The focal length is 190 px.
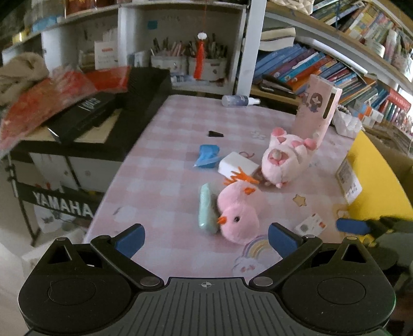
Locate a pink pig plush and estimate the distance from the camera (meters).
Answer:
[284, 157], 0.274 meters

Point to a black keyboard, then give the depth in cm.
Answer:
(85, 114), 32.5 cm

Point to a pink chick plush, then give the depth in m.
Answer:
(237, 217), 0.213 m

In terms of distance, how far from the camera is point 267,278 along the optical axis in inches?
2.40

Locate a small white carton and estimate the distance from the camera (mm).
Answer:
(309, 224), 243 mm

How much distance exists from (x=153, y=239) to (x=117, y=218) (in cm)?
5.9

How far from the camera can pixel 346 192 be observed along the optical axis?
0.307m

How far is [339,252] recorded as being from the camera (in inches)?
2.66

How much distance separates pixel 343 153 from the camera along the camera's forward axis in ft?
1.438

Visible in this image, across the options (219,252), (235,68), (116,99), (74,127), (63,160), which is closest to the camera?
(219,252)

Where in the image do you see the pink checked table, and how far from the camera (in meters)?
(165,160), 0.328 meters

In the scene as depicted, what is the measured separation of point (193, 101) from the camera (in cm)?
52.0

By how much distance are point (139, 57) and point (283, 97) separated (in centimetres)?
54.4

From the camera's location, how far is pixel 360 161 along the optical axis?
27.6 centimetres

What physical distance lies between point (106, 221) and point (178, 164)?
151mm

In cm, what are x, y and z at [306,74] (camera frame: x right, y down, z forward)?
(34.7, -36.6, 54.1)

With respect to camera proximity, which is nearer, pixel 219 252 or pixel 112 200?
pixel 219 252

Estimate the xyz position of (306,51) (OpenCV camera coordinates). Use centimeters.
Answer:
(33.4, -43.2, 48.7)

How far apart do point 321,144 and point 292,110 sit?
20.3cm

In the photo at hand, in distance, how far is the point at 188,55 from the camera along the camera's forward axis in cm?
61.9

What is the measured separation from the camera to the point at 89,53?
0.588 meters

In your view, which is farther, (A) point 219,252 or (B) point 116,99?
(B) point 116,99

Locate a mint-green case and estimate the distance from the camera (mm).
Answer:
(206,210), 238 mm
